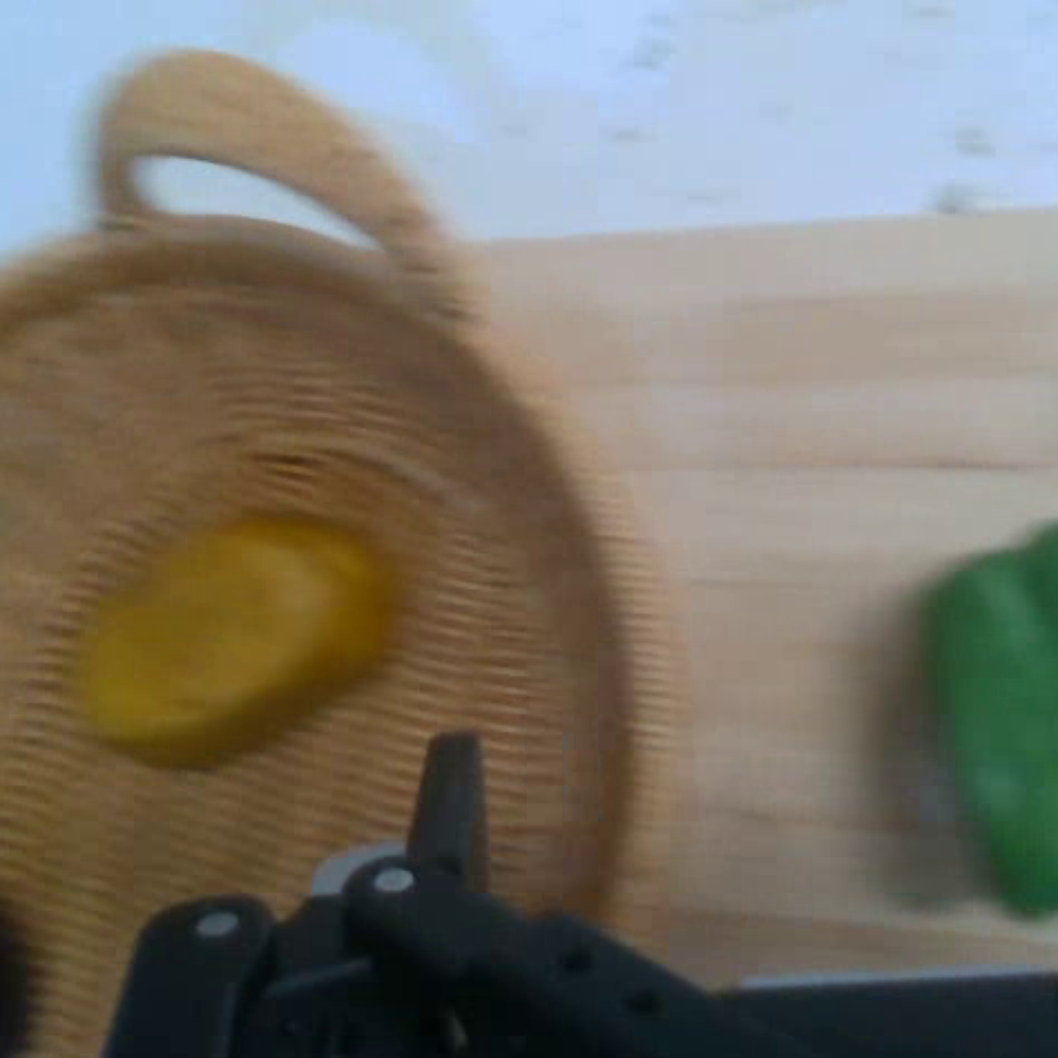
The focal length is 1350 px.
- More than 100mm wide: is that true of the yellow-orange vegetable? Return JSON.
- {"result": false}
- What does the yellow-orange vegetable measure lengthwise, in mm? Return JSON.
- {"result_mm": 88}
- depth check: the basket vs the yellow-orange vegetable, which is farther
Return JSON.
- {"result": "basket"}
